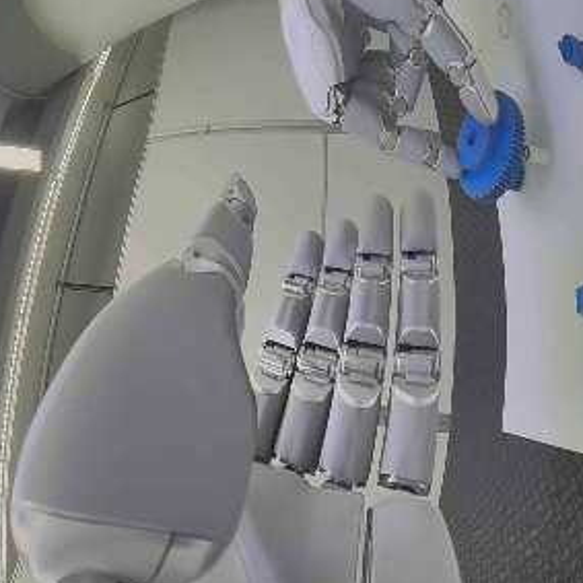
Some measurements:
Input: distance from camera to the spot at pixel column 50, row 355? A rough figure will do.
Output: 54 inches or so.
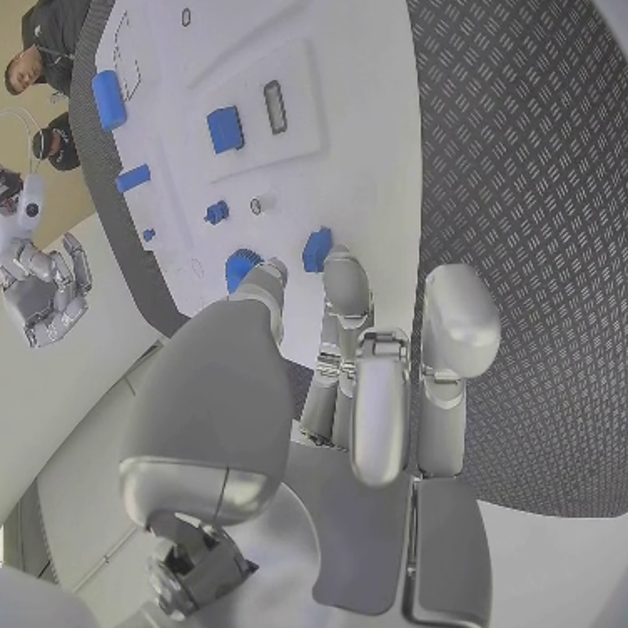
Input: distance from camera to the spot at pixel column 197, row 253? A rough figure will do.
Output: 9 inches or so.
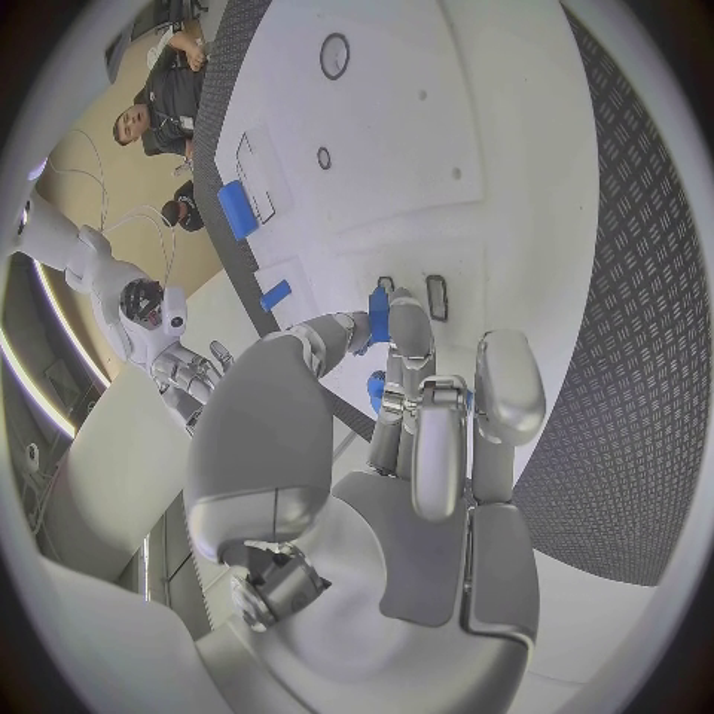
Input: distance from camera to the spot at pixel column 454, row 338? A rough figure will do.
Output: 4 inches or so.
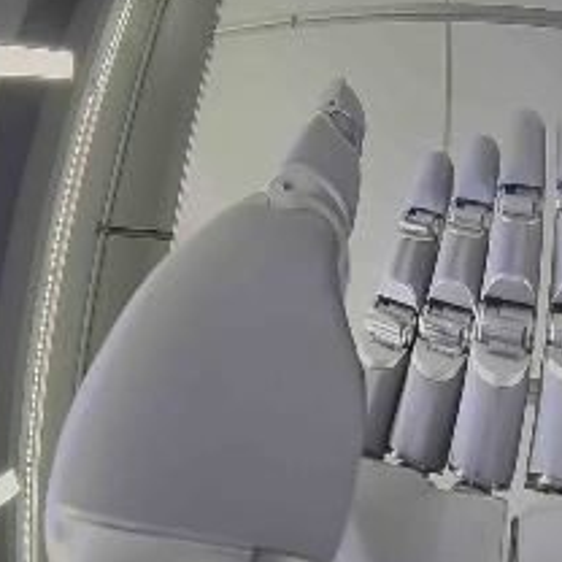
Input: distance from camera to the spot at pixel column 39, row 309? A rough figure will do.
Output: 57 inches or so.
